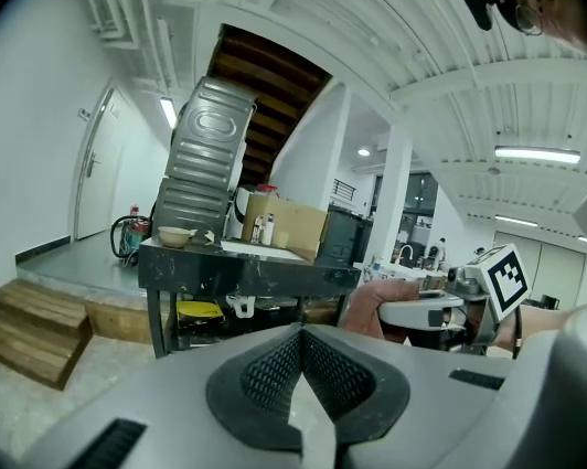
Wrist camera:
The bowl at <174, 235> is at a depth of forty-nine centimetres.
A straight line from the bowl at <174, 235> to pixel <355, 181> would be six hundred fifty-two centimetres long.
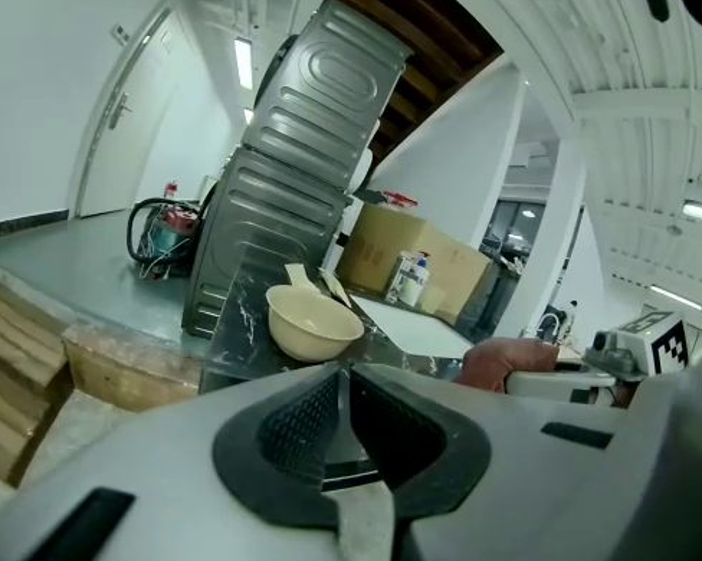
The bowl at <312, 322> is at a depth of twenty-eight centimetres.
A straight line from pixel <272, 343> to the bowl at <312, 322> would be six centimetres long.
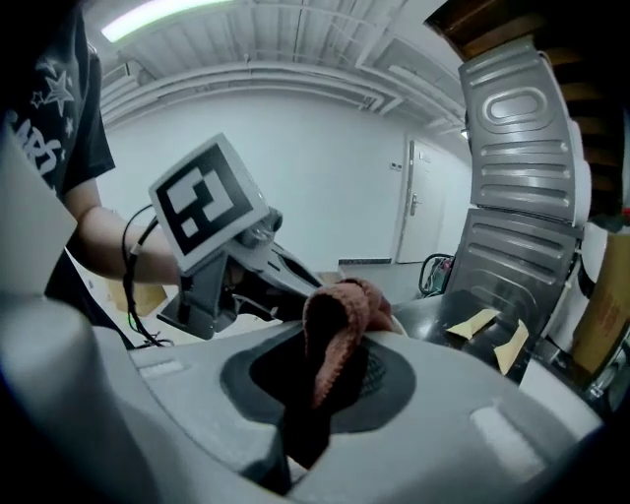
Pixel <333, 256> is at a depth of two hundred six centimetres.
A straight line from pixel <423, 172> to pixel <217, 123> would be three hundred four centimetres long.
